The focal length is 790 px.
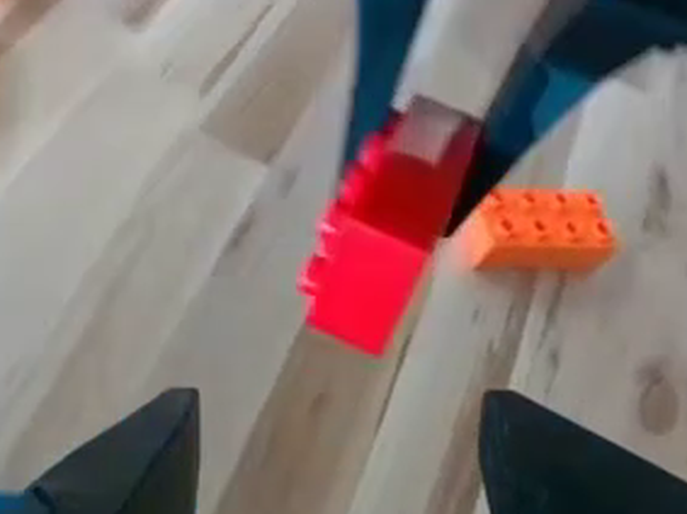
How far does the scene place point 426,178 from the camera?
0.203 metres

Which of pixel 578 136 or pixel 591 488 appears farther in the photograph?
pixel 578 136

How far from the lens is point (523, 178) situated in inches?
15.72

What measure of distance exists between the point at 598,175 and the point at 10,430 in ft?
1.009

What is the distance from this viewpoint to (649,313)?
372mm

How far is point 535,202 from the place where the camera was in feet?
1.179

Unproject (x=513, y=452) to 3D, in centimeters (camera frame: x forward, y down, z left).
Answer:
(9.3, 2.3, -2.0)

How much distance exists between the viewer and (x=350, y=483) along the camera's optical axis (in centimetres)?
28.3

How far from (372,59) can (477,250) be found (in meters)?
0.157

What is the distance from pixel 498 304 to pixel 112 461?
28.7 centimetres

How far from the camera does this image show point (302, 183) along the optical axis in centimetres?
35.8

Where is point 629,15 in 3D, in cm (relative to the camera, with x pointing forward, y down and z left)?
(19.2, -5.6, -6.7)

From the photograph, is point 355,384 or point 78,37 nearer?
point 355,384

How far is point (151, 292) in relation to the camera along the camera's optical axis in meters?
0.304

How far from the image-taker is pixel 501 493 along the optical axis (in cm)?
9.8

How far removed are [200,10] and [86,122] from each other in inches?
3.93

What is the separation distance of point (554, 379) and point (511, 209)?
0.077 meters

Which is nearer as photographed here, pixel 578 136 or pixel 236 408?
pixel 236 408

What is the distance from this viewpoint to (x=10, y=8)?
36.9cm

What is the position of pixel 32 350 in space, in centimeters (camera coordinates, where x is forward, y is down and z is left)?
(27.6, 3.4, 11.3)

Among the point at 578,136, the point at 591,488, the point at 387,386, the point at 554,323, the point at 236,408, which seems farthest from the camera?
the point at 578,136

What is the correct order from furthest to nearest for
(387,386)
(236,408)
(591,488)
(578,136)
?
1. (578,136)
2. (387,386)
3. (236,408)
4. (591,488)

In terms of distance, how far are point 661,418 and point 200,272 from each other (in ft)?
0.668
